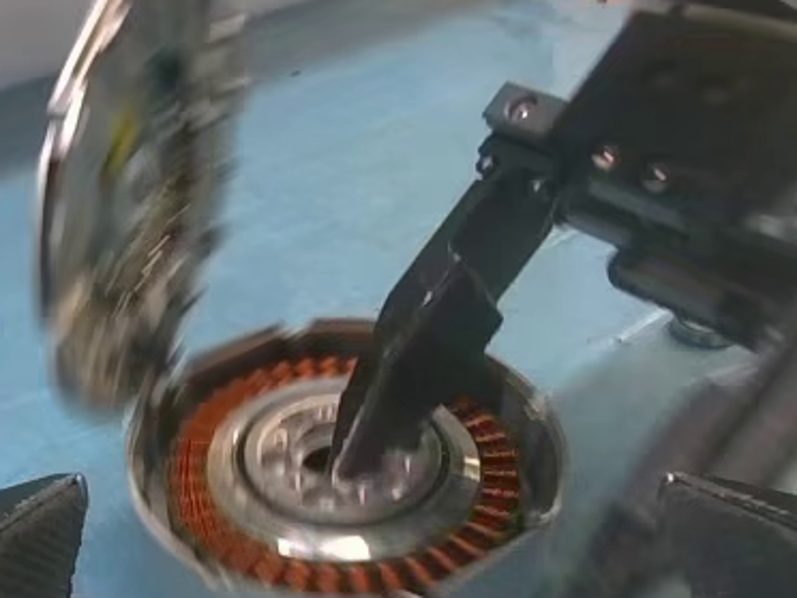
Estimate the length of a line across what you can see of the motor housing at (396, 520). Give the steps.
True size ≈ 8.9 cm
Edges: (126, 437), (542, 566)
Size in pixels = sqrt((542 - 126)^2 + (566 - 437)^2) = 436 px
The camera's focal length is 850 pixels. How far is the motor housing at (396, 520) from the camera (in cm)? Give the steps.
Depth = focal length * true size / size in pixels = 850 * 8.9 / 436 = 17.4 cm
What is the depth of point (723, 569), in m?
0.092
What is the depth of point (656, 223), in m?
0.144
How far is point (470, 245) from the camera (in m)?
0.171
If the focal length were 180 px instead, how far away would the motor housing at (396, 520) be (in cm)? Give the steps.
Depth = focal length * true size / size in pixels = 180 * 8.9 / 436 = 3.7 cm
